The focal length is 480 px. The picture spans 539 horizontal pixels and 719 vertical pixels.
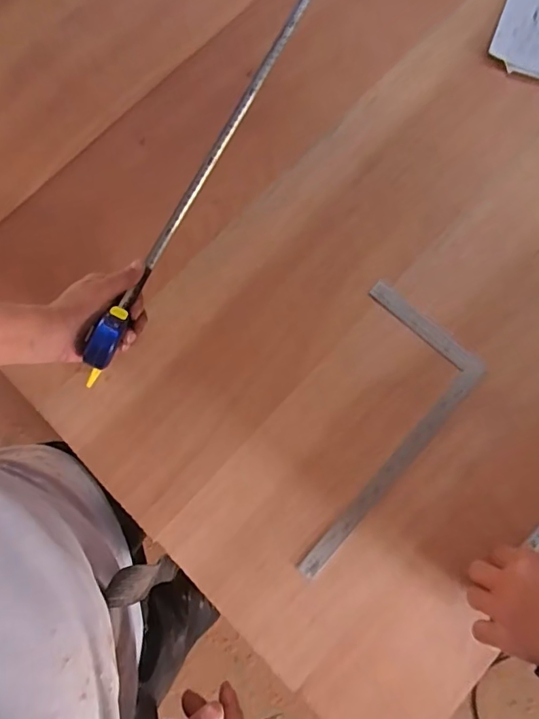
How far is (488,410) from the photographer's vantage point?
1.850 feet

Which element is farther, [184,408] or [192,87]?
[192,87]

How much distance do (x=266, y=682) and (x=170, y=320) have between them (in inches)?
43.65

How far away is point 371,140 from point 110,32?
38.9 centimetres

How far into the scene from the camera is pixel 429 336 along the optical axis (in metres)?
0.58

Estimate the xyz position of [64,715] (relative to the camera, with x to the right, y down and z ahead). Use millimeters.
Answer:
(-119, 203, 278)

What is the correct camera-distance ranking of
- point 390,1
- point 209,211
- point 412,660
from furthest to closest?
1. point 390,1
2. point 209,211
3. point 412,660

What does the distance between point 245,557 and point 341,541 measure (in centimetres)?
10.6

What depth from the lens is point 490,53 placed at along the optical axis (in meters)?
0.65

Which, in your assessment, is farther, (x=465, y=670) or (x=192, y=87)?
(x=192, y=87)

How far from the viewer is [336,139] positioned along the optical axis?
619 millimetres

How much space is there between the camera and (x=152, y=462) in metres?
0.55

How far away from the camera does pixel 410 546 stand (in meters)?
0.54

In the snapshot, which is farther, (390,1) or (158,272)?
(390,1)

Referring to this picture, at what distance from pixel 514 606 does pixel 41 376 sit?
54.4 cm

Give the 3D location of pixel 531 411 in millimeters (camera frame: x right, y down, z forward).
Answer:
(295, 56, 566)

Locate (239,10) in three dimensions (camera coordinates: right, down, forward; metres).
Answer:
(-0.045, -0.501, 0.648)

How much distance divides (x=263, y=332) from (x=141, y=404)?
0.17 m

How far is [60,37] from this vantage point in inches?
23.79

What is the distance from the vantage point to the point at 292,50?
607 mm

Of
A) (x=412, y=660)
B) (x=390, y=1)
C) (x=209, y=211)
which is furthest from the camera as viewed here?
(x=390, y=1)

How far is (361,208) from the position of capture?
0.60 m

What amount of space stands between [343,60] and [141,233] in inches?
14.39
